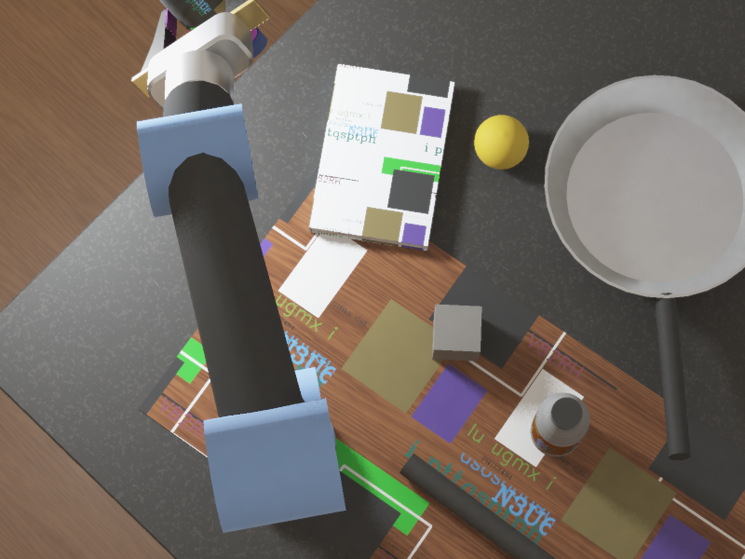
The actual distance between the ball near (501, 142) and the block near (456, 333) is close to 0.21 metres.
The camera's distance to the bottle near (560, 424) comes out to 1.79 metres.
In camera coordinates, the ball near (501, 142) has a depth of 1.92 metres.
